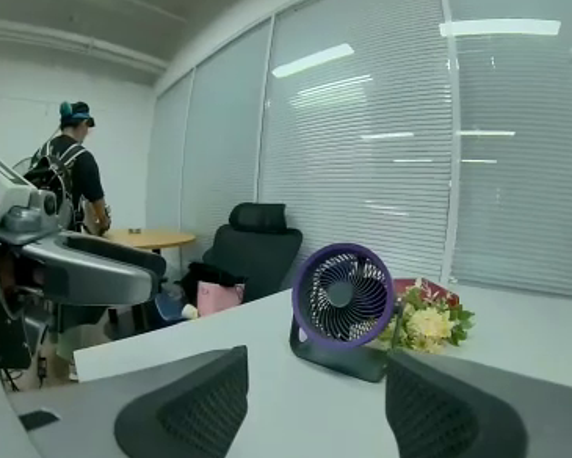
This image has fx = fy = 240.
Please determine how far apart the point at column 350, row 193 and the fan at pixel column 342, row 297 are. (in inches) It comes to 32.8 inches.
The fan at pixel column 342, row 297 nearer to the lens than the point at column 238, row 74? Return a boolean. True
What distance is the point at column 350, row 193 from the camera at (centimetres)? 107.5 centimetres from the camera.
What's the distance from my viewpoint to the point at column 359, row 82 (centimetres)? Somewhere near 102.0 centimetres.
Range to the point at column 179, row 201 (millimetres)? Its depth is about 2246 millimetres.
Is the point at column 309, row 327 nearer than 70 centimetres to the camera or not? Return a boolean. True
